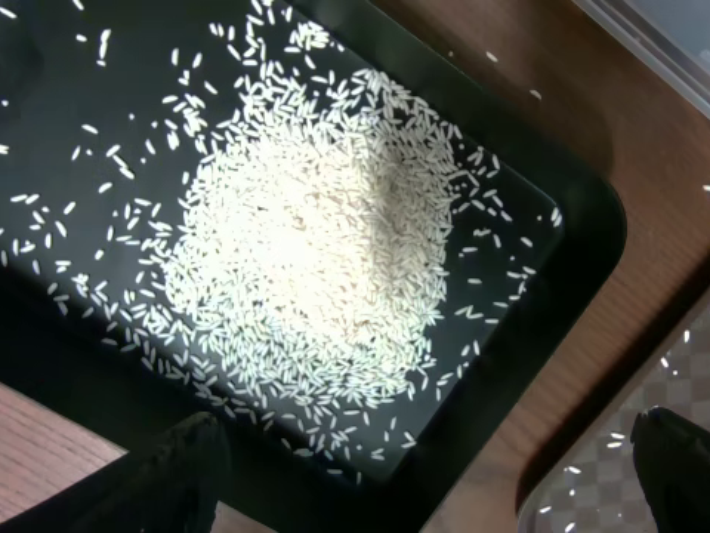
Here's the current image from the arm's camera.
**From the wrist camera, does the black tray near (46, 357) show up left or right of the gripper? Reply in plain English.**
With the gripper as reference, the black tray near (46, 357) sits to the left.

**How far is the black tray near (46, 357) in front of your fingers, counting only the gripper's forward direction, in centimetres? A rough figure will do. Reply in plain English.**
The remaining forward travel before the fingers are even with the black tray near (46, 357) is 9 centimetres.

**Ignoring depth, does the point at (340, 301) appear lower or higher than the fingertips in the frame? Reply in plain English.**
The point at (340, 301) is higher in the frame.

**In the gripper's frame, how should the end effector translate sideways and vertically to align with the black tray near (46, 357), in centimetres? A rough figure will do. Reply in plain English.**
To line the gripper up with the black tray near (46, 357) in its own frame, it should move 15 centimetres to the left and 5 centimetres down.

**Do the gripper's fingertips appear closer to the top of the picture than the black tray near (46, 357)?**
No.

